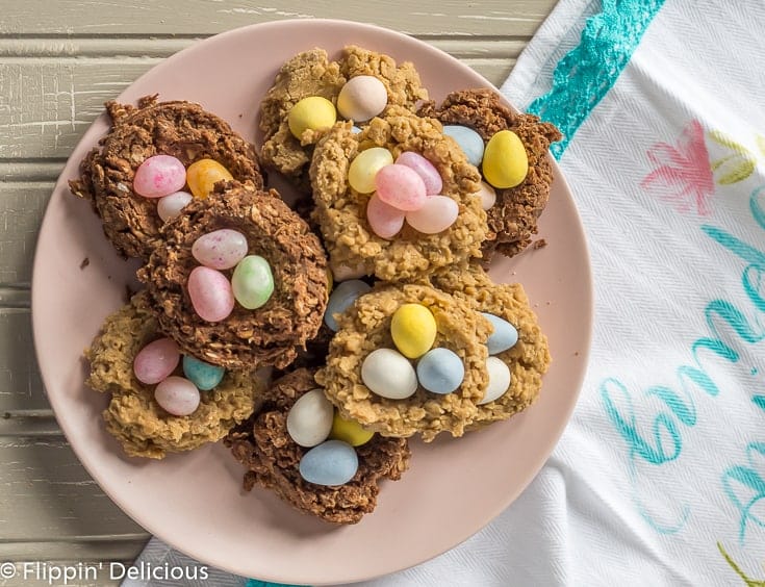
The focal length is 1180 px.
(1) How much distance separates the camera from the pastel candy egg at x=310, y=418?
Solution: Approximately 46.0 cm
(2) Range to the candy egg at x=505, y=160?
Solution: Approximately 47.0 cm
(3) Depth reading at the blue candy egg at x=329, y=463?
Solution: Approximately 46.1 cm
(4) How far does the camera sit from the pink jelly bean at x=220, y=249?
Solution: Approximately 43.0 cm
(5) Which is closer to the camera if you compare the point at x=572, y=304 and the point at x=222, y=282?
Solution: The point at x=222, y=282
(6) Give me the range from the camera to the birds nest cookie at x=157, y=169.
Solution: Approximately 45.5 cm
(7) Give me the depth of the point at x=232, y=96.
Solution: Approximately 48.7 cm
